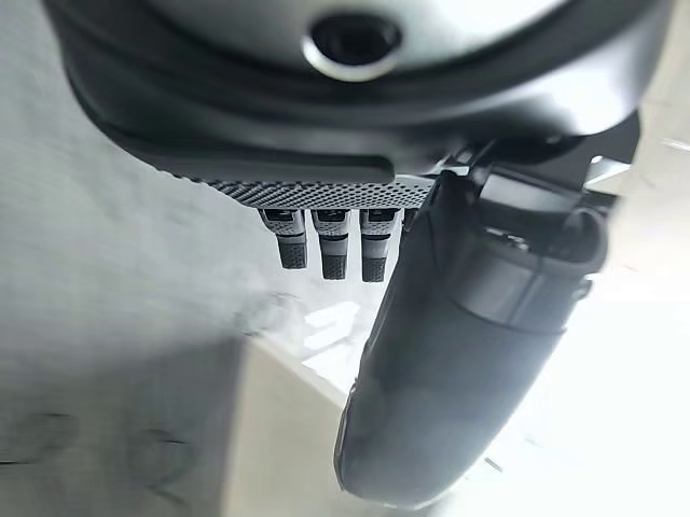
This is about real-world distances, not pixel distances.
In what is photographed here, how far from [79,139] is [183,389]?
67.9cm

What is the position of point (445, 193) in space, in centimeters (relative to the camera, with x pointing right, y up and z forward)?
(1.7, 1.6, 6.5)

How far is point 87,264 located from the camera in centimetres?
62.1

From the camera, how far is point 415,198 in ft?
0.31

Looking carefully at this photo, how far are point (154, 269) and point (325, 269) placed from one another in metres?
0.69

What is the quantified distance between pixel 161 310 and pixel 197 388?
315 mm

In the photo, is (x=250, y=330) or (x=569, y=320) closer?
(x=569, y=320)

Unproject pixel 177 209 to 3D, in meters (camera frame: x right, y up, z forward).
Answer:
(-0.399, 0.136, 0.714)

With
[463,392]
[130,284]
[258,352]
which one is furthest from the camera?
[258,352]

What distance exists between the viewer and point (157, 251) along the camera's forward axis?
71.7 cm

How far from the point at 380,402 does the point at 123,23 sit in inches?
3.23

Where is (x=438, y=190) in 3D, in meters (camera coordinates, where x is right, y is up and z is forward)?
(0.016, 0.017, 0.068)

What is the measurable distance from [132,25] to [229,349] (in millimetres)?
1074

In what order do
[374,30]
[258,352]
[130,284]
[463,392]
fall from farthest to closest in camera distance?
[258,352] > [130,284] > [463,392] > [374,30]

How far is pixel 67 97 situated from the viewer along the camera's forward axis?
50.4 cm

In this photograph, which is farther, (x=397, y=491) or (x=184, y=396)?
(x=184, y=396)

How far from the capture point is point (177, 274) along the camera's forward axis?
77.6 centimetres

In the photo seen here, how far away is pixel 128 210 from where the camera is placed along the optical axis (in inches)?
25.19

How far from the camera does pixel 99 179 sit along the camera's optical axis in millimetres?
582

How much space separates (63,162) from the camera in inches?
20.97

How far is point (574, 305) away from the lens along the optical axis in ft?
0.20

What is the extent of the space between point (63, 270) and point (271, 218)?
0.68 metres

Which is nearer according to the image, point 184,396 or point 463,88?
point 463,88
